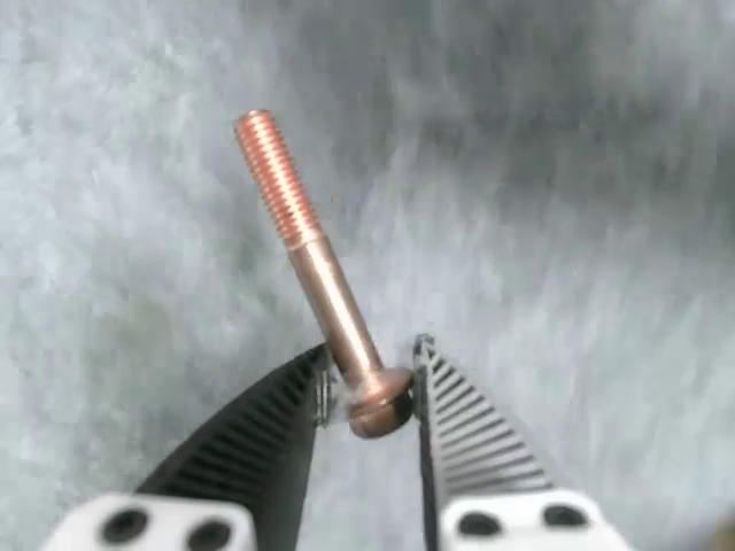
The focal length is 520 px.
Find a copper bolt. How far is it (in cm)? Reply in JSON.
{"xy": [381, 404], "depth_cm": 11.4}
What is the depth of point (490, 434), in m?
0.093
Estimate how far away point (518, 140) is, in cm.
15.8
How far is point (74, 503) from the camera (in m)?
0.240
